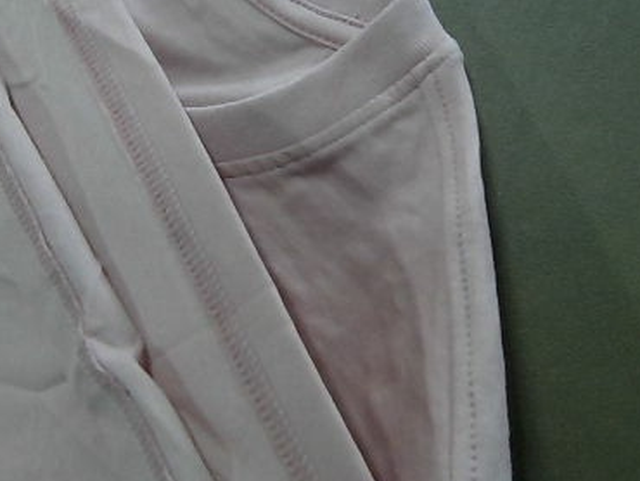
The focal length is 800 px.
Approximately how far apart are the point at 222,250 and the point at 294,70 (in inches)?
2.09

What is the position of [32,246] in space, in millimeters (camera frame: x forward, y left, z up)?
(233, 82, -2)

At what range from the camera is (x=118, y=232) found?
0.224m

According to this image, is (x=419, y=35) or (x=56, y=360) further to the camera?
(x=56, y=360)

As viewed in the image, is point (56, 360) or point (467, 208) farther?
point (56, 360)

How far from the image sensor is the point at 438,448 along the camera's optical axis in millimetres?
186

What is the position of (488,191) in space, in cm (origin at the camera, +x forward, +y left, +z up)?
(19.8, -4.2, 1.2)

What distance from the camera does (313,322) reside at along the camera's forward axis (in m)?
0.208

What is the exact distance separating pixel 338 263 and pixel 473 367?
45 mm

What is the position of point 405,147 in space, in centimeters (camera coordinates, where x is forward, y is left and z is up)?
(20.5, -2.2, 2.4)

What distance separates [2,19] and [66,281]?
83mm

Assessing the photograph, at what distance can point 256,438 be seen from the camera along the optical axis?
0.198 metres

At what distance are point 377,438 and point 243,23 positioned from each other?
0.118m

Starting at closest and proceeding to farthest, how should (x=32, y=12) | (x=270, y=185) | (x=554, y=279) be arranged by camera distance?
1. (x=554, y=279)
2. (x=270, y=185)
3. (x=32, y=12)

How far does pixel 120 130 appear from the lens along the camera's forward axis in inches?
8.97

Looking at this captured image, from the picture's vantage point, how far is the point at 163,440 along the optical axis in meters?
0.208

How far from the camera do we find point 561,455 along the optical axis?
0.187m

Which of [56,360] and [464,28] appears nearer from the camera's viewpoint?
[464,28]

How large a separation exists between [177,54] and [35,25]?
47 millimetres

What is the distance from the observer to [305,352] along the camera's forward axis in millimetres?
197

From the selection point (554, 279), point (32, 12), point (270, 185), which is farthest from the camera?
point (32, 12)

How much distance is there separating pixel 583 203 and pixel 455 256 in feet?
0.110

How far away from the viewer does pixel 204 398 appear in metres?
0.206
